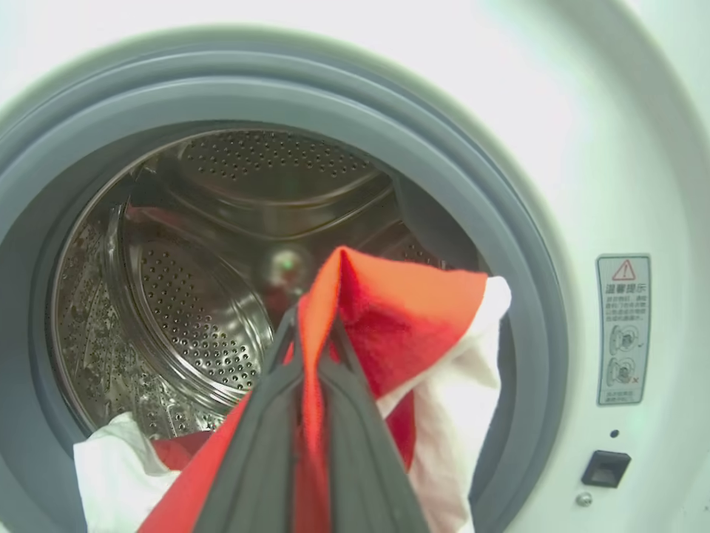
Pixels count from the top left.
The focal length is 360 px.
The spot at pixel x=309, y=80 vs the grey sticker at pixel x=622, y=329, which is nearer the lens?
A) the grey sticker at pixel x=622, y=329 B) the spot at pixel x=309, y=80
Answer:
B)
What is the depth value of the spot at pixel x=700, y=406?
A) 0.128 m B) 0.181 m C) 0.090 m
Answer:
B)
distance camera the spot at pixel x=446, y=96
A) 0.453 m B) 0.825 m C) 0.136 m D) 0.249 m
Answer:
C)
